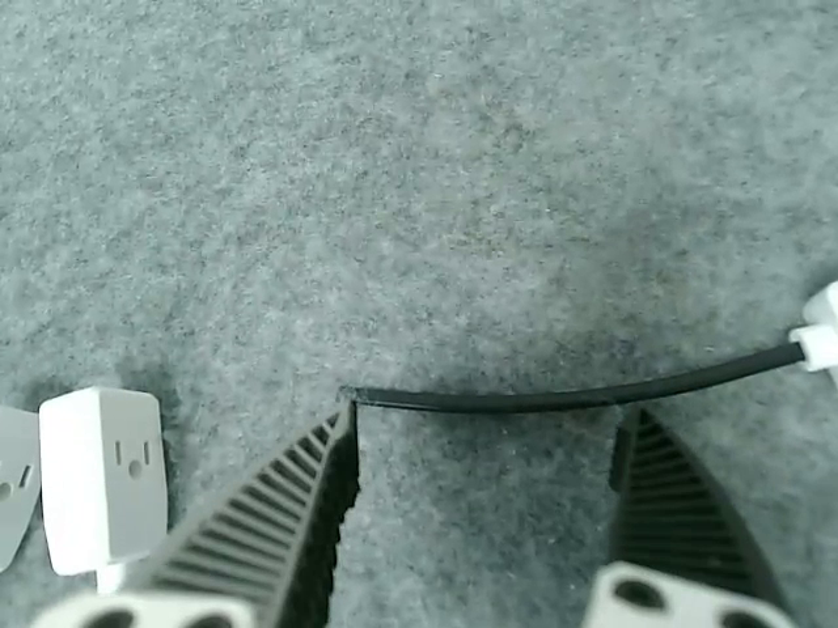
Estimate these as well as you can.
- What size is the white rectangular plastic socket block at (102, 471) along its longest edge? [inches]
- approx. 1.7 inches
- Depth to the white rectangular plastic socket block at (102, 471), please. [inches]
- approx. 5.8 inches
